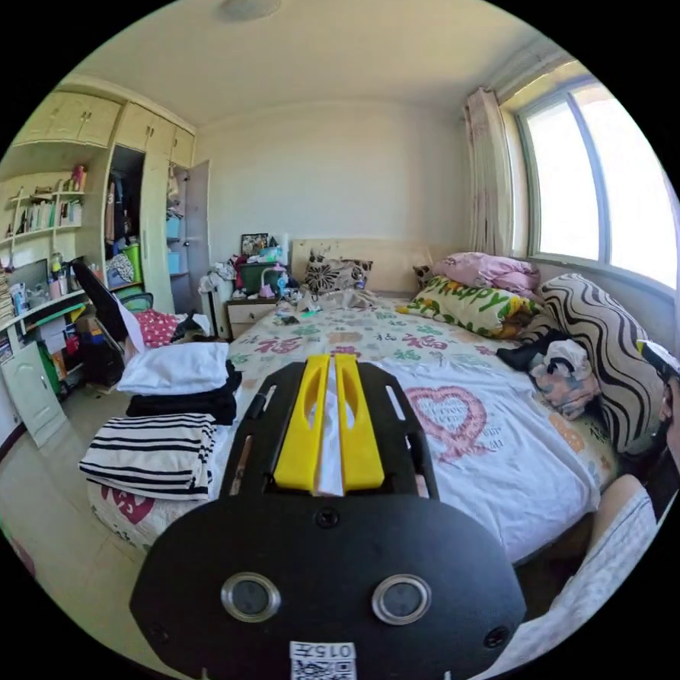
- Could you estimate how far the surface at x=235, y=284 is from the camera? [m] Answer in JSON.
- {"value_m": 2.007}
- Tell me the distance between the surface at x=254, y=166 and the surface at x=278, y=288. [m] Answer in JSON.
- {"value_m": 1.599}
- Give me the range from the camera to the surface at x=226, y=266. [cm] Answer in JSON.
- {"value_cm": 188.7}
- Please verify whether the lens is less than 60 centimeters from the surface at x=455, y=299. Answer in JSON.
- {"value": false}
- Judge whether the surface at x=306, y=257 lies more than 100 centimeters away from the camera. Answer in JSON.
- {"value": true}
